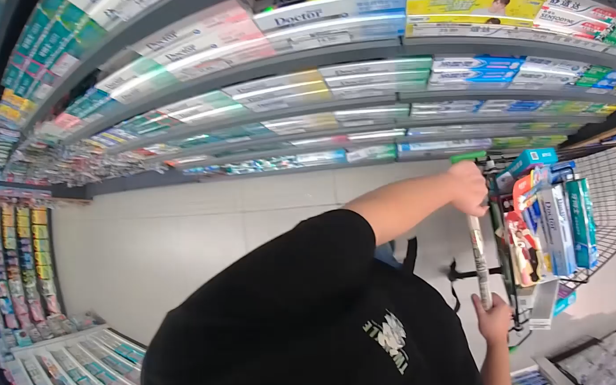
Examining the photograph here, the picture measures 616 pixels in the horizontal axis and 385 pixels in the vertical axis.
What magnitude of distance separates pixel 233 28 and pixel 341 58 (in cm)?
22.4

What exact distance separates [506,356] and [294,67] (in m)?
0.760

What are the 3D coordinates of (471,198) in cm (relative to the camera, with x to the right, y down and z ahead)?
(31.9, 1.5, 46.8)

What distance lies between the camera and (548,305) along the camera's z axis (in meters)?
0.428

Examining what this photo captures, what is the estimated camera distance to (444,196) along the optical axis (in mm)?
427

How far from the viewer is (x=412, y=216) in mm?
370

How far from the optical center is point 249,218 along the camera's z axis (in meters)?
1.711

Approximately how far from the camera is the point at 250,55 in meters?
0.454

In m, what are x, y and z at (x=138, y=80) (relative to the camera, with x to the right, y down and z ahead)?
(-0.406, -0.239, 0.499)

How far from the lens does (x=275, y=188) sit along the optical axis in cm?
168.9

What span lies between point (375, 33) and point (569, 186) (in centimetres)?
60.6

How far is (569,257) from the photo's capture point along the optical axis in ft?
1.350

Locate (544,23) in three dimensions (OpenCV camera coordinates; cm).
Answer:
(39.5, -29.9, 26.7)

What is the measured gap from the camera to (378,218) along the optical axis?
0.327 metres

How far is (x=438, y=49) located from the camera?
43.0 centimetres
